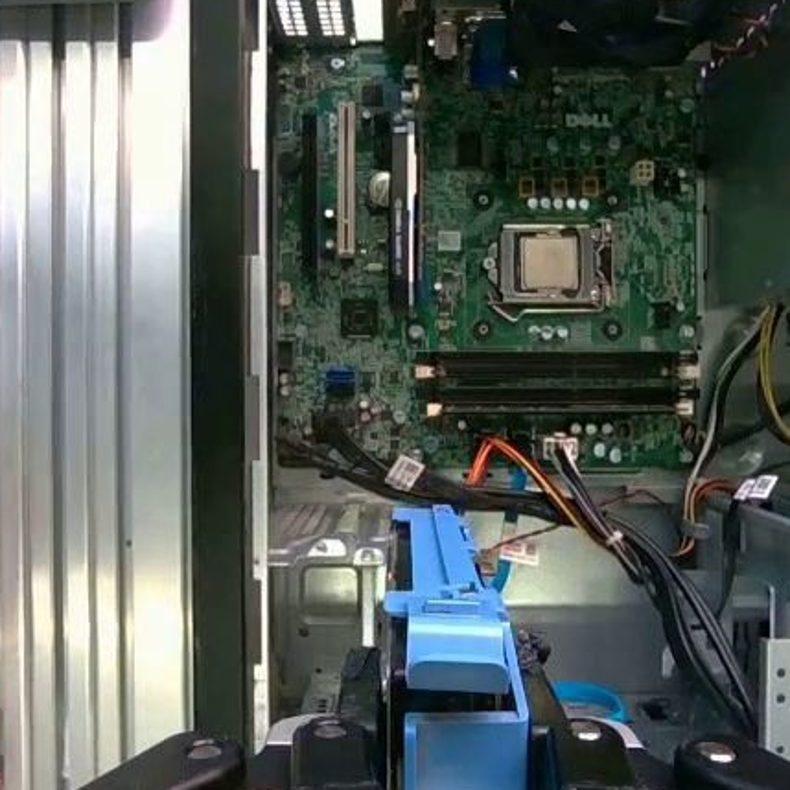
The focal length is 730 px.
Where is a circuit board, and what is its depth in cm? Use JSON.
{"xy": [549, 317], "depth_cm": 42.1}
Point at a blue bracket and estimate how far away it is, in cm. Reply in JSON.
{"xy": [466, 763], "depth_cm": 12.0}
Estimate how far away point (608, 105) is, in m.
0.420
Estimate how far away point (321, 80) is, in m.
0.420
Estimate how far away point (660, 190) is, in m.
0.419
